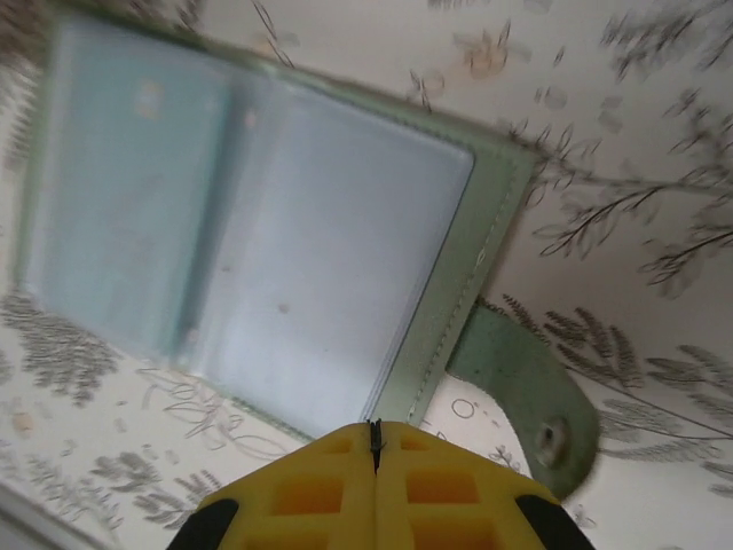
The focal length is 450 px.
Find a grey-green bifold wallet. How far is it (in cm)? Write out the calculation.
Pixel: (270, 229)
Edges: (197, 374), (298, 70)
Span in the image = √((298 - 197)² + (374 - 70)²) = 320 px
Real span ≈ 9.9 cm
Distance from the camera = focal length · real span / span in the image = 450 · 9.9 / 320 = 13.9 cm
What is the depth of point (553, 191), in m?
0.113
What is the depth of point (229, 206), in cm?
13.2
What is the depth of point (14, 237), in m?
0.171
